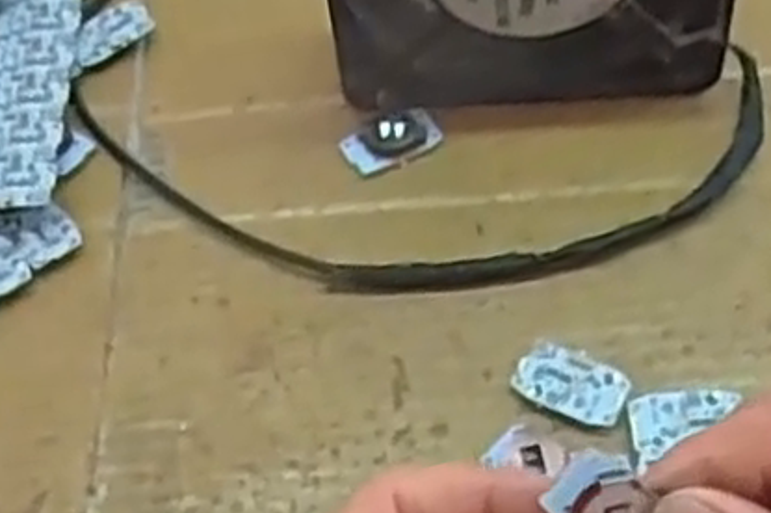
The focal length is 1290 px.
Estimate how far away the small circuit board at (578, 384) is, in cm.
35.0
